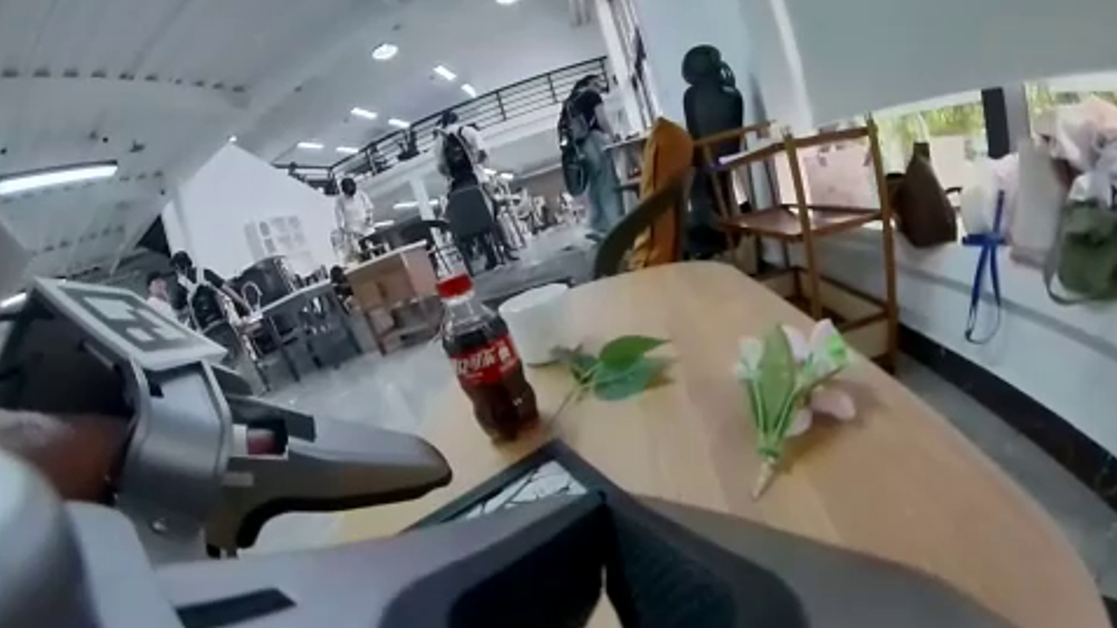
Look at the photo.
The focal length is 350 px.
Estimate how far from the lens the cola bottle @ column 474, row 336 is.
29 centimetres
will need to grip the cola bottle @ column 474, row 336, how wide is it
5 centimetres
